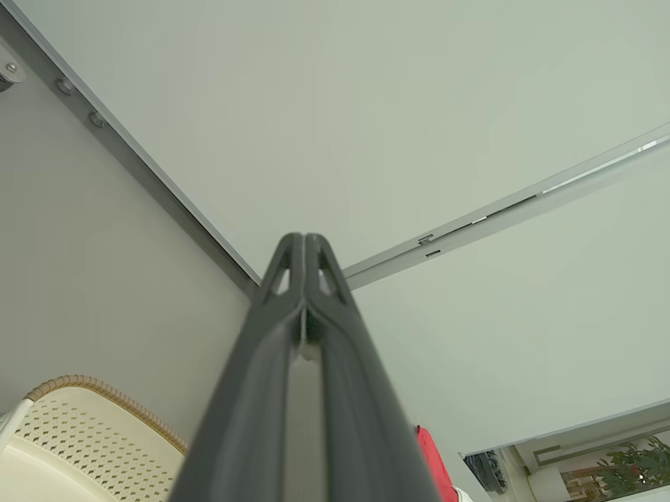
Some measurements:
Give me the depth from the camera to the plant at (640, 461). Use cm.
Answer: I'd estimate 407.4 cm.
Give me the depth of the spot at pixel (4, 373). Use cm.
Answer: I'd estimate 45.8 cm.
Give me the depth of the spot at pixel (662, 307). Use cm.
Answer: I'd estimate 110.6 cm.
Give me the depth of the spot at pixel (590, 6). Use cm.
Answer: I'd estimate 65.1 cm.
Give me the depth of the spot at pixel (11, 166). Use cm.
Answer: I'd estimate 56.5 cm.
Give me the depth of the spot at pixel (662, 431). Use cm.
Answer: I'd estimate 423.5 cm.
